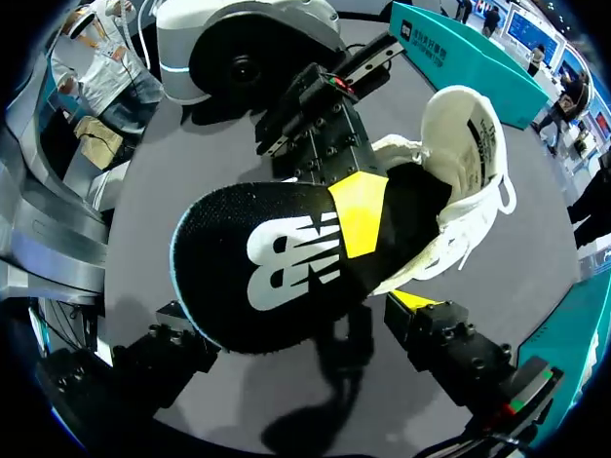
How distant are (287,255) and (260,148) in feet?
0.381

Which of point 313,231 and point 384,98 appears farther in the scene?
point 384,98

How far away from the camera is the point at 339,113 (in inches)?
3.70

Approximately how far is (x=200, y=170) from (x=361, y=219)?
0.243 m

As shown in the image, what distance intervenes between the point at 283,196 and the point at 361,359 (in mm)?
175

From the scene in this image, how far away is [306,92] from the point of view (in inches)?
3.79

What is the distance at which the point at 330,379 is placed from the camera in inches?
6.32

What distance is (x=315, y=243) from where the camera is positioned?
0.274 ft

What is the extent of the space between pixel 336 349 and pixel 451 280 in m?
0.142

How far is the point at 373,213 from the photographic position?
9.3cm

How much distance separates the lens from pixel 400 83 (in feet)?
0.945

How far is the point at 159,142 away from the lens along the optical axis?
0.920ft

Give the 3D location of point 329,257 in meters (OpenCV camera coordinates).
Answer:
(0.010, 0.012, 0.088)

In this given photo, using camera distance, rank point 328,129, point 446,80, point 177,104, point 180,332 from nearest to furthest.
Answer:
point 180,332, point 328,129, point 446,80, point 177,104

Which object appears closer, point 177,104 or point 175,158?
point 175,158

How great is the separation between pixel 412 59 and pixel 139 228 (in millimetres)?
635

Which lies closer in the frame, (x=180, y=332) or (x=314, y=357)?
(x=180, y=332)

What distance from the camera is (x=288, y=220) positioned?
0.251ft

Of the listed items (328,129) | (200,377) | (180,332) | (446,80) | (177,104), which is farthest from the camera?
(177,104)

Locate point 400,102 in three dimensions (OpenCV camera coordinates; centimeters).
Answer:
(15.7, -20.7, 26.8)

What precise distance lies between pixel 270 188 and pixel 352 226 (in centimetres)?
4.0

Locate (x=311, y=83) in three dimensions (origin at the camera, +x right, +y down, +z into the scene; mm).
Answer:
(3, -80, 93)

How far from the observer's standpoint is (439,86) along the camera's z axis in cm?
26.4
